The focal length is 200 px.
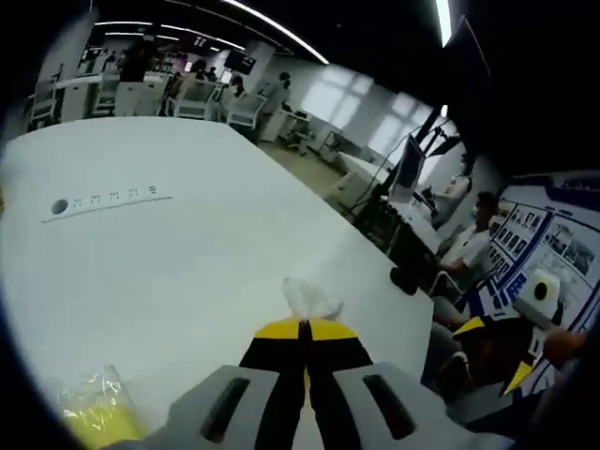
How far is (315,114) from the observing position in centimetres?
457.2

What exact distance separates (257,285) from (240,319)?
64 mm

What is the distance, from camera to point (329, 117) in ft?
14.499

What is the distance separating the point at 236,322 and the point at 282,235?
0.212 metres

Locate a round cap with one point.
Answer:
(60,206)

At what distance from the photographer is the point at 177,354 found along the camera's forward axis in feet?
0.468

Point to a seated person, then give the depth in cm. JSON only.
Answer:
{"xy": [469, 248], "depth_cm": 113.3}

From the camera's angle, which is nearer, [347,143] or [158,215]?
[158,215]

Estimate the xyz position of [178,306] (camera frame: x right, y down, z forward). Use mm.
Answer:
(-149, 96, 187)

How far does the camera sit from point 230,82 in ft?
8.287

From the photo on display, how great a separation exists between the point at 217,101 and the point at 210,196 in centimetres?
302.3

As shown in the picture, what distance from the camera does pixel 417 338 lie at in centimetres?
32.4

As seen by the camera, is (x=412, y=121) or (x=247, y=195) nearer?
(x=247, y=195)

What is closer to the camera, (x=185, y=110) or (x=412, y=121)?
(x=185, y=110)

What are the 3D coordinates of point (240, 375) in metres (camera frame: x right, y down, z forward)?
(-0.021, 0.049, 0.048)

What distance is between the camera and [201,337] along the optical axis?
0.174m

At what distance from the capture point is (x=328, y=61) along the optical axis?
4022mm

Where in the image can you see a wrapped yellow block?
[94,417]

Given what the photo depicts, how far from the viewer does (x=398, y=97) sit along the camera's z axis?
3515 millimetres

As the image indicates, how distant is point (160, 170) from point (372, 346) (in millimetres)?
556
